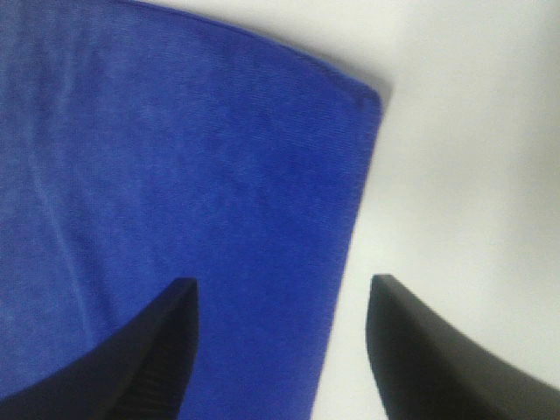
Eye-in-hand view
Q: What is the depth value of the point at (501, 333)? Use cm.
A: 21.6cm.
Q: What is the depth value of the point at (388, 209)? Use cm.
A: 22.0cm.
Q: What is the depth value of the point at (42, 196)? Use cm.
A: 29.6cm.
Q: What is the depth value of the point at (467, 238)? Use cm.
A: 21.0cm.
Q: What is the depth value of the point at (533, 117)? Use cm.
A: 19.0cm.
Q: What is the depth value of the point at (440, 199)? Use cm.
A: 21.1cm.
